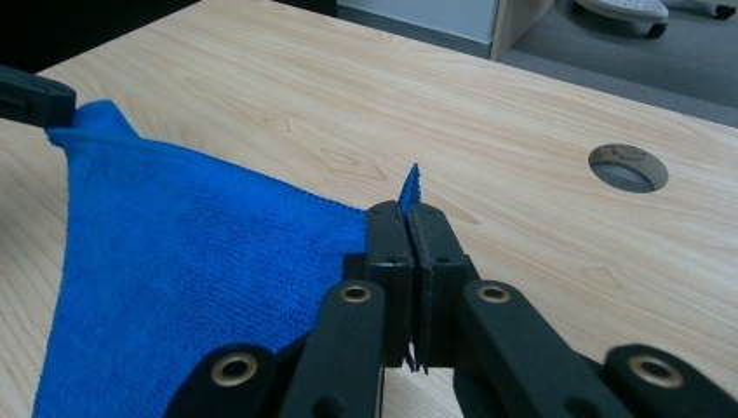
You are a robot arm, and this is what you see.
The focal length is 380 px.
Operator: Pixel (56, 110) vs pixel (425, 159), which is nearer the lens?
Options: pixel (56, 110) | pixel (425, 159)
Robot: pixel (56, 110)
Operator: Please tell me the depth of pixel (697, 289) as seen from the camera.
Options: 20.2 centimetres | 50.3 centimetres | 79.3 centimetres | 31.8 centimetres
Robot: 20.2 centimetres
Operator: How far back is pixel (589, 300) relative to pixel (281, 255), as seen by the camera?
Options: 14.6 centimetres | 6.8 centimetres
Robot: 6.8 centimetres
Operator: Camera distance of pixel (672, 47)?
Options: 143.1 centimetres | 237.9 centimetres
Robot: 143.1 centimetres
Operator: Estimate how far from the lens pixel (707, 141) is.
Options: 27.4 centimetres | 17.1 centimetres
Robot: 27.4 centimetres
